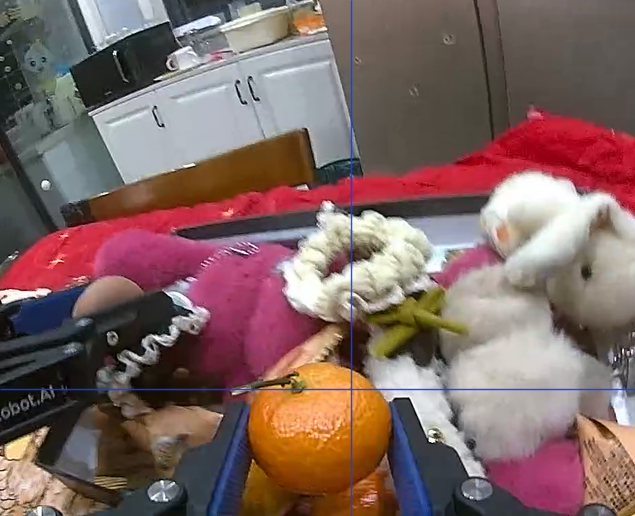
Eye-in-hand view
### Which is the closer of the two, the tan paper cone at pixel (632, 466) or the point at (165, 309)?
Should be the tan paper cone at pixel (632, 466).

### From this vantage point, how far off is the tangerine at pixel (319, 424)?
Somewhere near 95 mm.

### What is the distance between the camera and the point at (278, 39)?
Around 1542 mm.

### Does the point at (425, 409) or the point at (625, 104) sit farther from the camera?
The point at (625, 104), it's more distant.

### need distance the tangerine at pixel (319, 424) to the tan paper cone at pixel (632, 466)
Just about 106 mm.

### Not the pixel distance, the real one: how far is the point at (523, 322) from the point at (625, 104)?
That's roughly 1097 mm.

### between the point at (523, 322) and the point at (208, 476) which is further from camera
My answer is the point at (523, 322).

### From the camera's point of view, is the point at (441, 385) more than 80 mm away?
Yes

